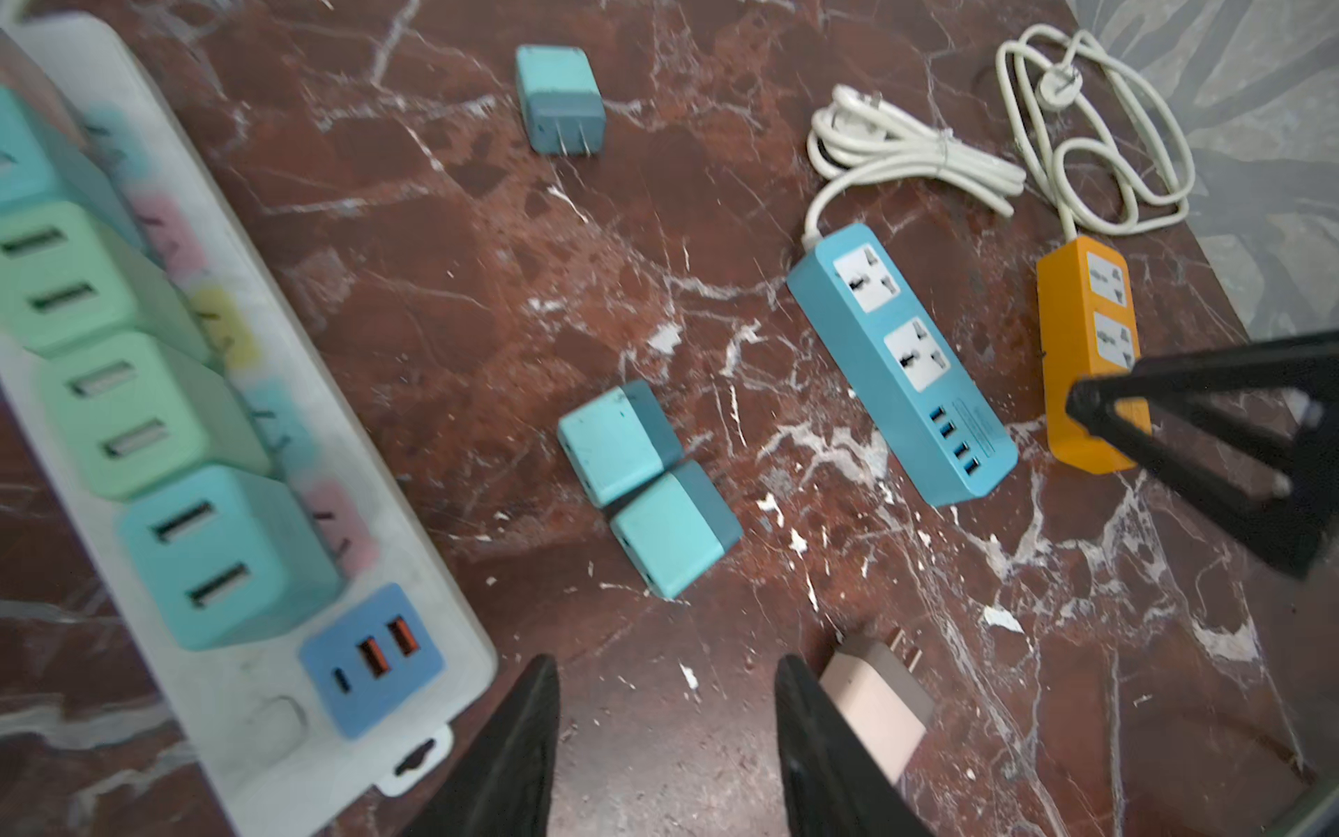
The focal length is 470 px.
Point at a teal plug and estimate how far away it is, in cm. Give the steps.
Location: (555, 79)
Edge pixels: (520, 101), (601, 98)
Apparent size = √((601 − 520)² + (101 − 98)²) = 81 px
Actual size ≈ 4.3 cm
Distance = focal length × actual size / apparent size = 470 × 4.3 / 81 = 25.0 cm
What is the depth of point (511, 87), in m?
0.280
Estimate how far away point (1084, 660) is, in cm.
27.8
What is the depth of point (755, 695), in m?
0.220
